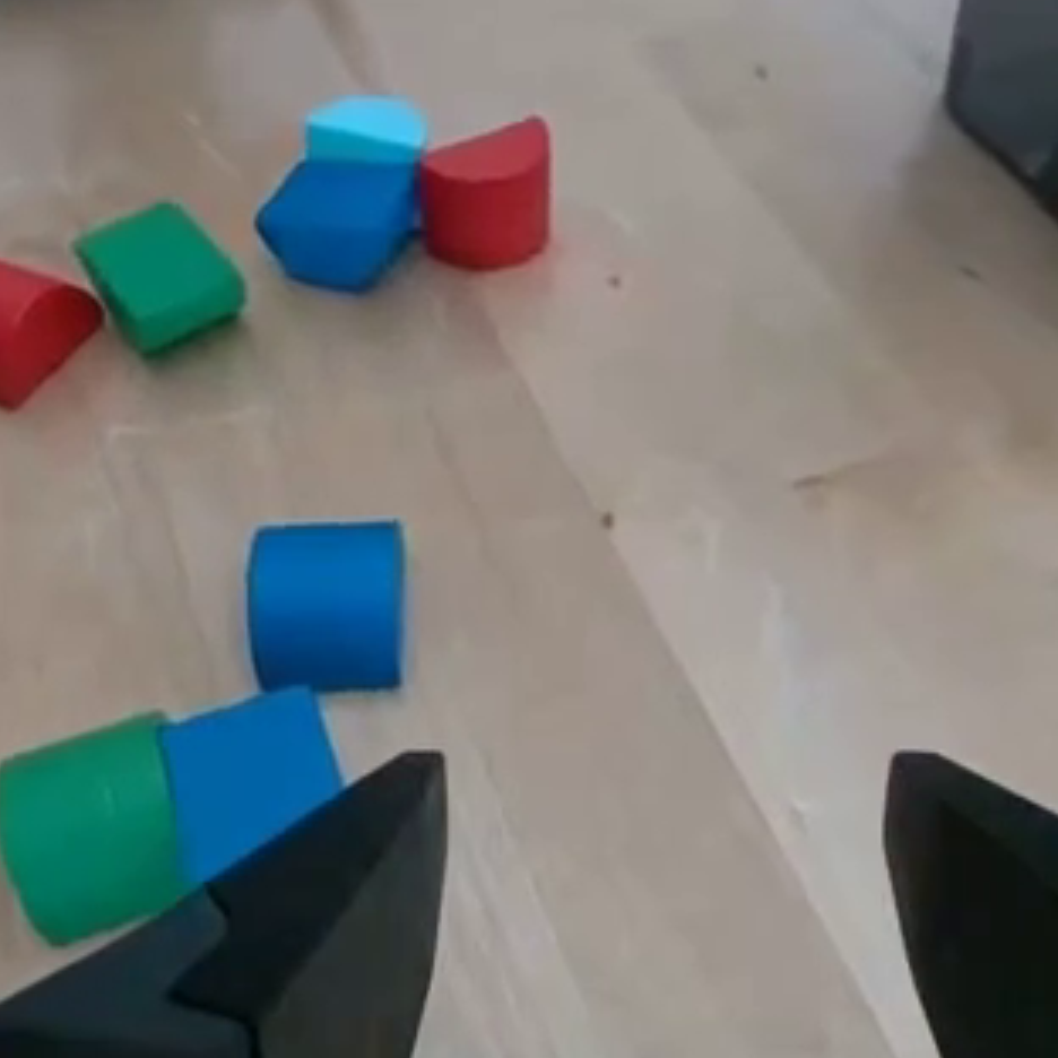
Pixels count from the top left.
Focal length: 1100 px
(1) If the wrist turned the camera toward the green cylinder at [83, 829], would it be turning right or left?
Solution: left
(2) In the camera view, does sliding the green cylinder at [83, 829] toward the blue cylinder at [323, 605] mean moving it right or left?
Solution: right
(3) Measured horizontally, which side edge of the photo is a longer distance from the blue block at [252, 774]: right or left?
Solution: right
(4) If y counts upward from the bottom of the image, does max(y of the blue cylinder at [323, 605], y of the green cylinder at [83, 829]) equal the y of the blue cylinder at [323, 605]?
Solution: yes
